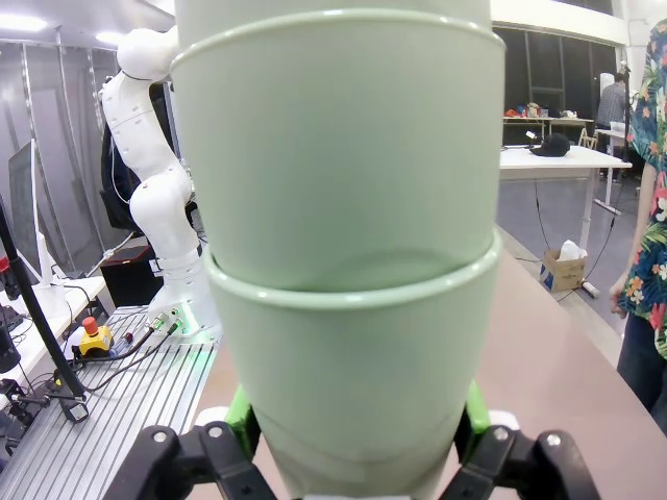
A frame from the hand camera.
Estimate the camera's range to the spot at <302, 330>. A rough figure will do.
Roughly 69 millimeters.
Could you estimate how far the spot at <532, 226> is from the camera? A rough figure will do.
Roughly 3190 millimeters.
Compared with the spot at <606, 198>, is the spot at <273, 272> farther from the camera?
No.
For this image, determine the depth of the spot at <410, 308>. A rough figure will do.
Roughly 66 millimeters.
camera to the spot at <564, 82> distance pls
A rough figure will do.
Roughly 5289 millimeters.
